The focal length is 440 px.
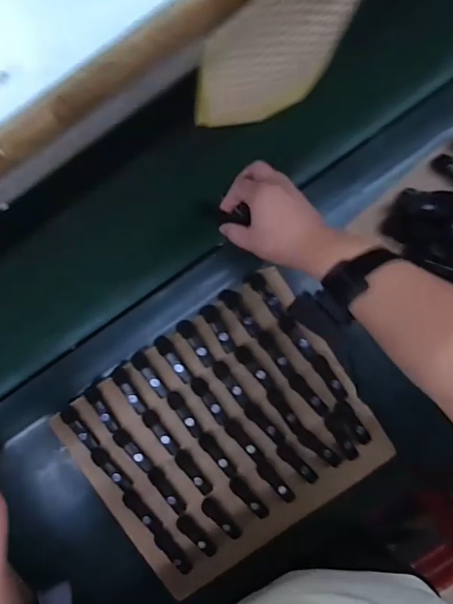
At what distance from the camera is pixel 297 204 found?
0.453 meters

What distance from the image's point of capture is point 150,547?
0.530 meters

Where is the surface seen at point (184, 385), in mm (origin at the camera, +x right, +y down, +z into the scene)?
(-54, 108, 549)

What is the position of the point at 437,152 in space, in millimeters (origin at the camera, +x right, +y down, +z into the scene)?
(267, -188, 602)

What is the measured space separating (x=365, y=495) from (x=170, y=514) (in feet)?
1.125

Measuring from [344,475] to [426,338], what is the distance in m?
0.283

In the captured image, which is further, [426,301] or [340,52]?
[340,52]

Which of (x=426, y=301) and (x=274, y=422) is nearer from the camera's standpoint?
(x=426, y=301)

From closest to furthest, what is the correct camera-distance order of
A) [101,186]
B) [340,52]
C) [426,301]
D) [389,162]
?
1. [426,301]
2. [101,186]
3. [389,162]
4. [340,52]

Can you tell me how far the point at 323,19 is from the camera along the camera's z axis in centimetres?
23.8

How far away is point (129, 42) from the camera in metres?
0.141

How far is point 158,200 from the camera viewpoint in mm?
570

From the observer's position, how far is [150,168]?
0.555 meters

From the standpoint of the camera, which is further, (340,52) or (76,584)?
(340,52)

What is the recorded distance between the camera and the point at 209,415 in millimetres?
549

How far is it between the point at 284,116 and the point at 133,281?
39.8 cm

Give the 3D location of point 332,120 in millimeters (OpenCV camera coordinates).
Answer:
(172, -294, 766)

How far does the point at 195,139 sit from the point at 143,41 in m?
0.441

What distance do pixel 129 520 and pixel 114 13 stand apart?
1.767 feet

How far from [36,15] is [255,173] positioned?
0.356 m

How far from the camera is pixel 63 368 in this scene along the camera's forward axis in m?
0.633

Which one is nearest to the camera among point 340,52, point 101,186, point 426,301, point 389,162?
point 426,301

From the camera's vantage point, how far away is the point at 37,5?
0.454 ft
